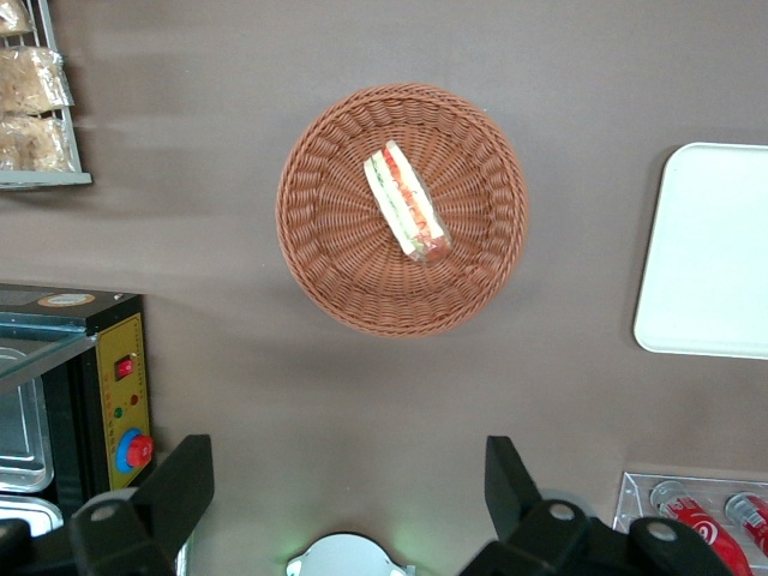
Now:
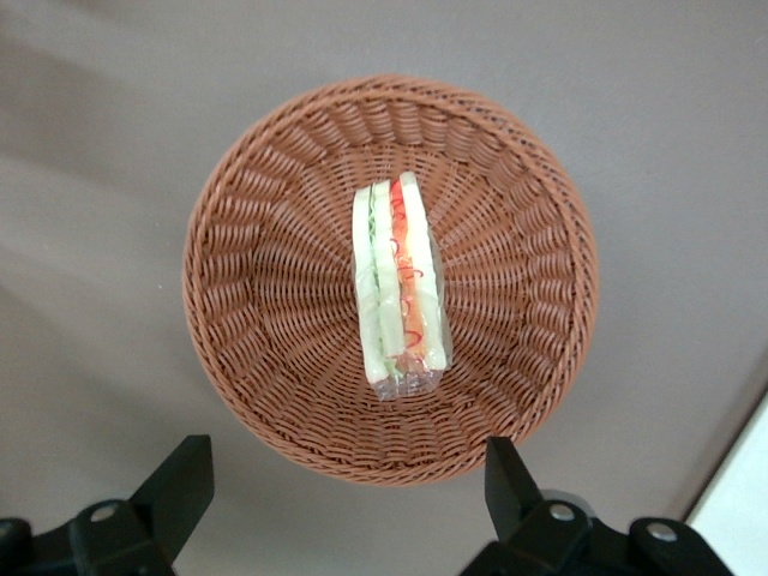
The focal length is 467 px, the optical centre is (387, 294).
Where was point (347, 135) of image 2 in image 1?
[347, 132]
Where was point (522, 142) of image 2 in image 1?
[448, 100]
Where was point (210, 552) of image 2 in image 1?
[347, 426]
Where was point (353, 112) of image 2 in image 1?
[347, 117]
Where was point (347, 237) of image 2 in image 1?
[367, 192]
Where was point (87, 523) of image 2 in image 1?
on the gripper
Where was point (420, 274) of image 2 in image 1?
[415, 192]
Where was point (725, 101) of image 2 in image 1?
[564, 30]
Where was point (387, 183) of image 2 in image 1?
[379, 151]
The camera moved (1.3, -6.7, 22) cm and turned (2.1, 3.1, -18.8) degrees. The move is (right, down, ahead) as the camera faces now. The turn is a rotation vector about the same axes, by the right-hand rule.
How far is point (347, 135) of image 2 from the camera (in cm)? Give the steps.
In image 1: (347, 132)
Lens distortion: small
Corrected for the turn = (347, 132) rotated by (-2.1, -3.1, 18.8) degrees = (374, 142)
Disparity in x = 374 - 347 = 27 px
Pixels from centre = 374 - 387 = -13 px
Depth = (focal length * move right - pixels from centre * move ahead) / disparity = (467 * 1.3 - (-13) * 22) / 27 = (607.1 - (-286)) / 27 = 893.1 / 27 = 33.1 cm
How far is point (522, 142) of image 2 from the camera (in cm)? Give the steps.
In image 1: (448, 100)
Lens distortion: small
Corrected for the turn = (448, 100) rotated by (-2.1, -3.1, 18.8) degrees = (477, 146)
Disparity in x = 477 - 522 = -45 px
Pixels from centre = 477 - 387 = 90 px
Depth = (focal length * move right - pixels from centre * move ahead) / disparity = (467 * 1.3 - 90 * 22) / (-45) = (607.1 - 1980) / (-45) = -1372.9 / (-45) = 30.5 cm
